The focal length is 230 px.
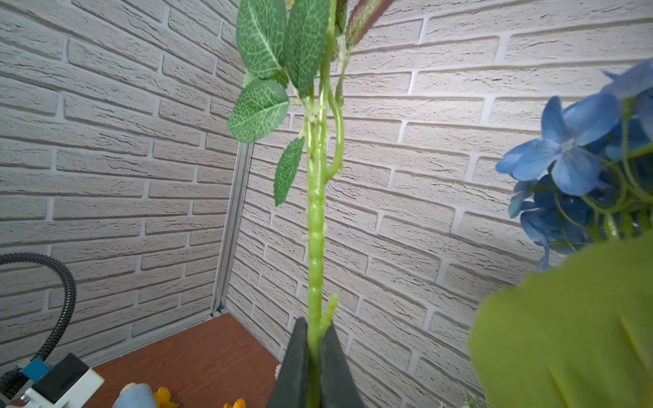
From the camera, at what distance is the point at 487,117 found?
0.392 metres

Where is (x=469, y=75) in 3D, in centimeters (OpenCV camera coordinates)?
(28.0, -20.6, 40.7)

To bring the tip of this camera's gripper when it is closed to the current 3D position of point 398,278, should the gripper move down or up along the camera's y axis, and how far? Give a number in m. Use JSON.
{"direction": "down", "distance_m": 0.106}

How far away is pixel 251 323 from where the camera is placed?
2.388 ft

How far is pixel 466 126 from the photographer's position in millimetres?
409

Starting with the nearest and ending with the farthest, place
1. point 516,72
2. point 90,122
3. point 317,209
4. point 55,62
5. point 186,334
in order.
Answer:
1. point 317,209
2. point 516,72
3. point 55,62
4. point 90,122
5. point 186,334

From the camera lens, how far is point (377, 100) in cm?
50.7

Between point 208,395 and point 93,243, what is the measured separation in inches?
15.94

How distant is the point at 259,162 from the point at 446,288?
58.9 centimetres

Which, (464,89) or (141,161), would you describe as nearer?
(464,89)

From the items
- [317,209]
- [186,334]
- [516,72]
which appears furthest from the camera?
[186,334]

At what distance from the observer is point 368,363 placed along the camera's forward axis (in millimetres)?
511

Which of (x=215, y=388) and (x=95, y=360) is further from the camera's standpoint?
(x=95, y=360)

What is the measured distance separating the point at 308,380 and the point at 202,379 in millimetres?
613

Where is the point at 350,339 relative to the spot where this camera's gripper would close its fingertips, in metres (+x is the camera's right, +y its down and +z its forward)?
(0.090, 0.259, 0.443)

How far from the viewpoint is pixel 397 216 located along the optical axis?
0.482 m

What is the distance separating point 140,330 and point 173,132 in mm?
525

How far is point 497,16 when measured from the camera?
1.263 ft

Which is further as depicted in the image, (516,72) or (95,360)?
(95,360)

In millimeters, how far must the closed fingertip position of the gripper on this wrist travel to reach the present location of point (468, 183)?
426

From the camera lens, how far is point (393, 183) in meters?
0.487

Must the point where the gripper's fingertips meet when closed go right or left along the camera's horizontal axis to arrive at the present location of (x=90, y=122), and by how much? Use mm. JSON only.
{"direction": "left", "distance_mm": 447}

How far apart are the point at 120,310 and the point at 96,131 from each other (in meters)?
0.419

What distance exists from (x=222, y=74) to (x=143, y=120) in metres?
0.246

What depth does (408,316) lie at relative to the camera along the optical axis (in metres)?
0.466

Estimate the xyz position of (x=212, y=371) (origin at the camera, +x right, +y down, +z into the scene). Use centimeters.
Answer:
(-24.1, 38.9, 55.2)

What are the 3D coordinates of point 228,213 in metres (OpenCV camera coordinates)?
(-0.284, 0.046, 0.772)
